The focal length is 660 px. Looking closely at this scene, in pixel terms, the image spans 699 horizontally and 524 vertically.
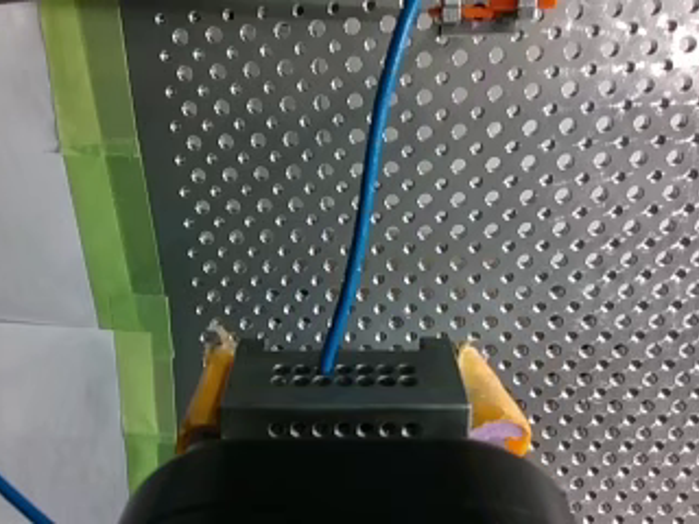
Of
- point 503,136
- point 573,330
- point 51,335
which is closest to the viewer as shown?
point 503,136

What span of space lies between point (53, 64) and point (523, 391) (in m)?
0.359

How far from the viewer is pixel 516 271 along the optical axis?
1.347 feet

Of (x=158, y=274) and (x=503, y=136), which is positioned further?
(x=158, y=274)

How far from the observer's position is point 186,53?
1.267 ft

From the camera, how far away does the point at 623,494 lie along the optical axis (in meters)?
0.458

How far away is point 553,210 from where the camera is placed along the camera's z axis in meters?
0.397

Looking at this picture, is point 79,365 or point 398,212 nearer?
point 398,212

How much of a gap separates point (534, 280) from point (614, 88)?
119 mm

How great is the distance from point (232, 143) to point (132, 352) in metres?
0.165

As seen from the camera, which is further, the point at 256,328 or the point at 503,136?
the point at 256,328

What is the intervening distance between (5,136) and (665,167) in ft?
1.307

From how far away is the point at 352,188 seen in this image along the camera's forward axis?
0.403 metres

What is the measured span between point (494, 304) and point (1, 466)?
397 millimetres

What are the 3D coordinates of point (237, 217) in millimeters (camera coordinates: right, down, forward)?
(-71, -28, 415)

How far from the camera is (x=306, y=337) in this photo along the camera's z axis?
437mm

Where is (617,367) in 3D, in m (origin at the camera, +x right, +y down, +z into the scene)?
(0.171, 0.068, 0.425)

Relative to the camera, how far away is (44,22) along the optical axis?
15.30 inches

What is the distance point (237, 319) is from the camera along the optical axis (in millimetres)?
437

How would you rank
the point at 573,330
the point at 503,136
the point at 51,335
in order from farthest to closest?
the point at 51,335 → the point at 573,330 → the point at 503,136

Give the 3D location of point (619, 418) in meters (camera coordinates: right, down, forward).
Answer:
(0.177, 0.103, 0.436)

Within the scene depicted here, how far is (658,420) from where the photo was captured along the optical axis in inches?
17.13

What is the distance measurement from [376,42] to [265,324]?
19.0cm
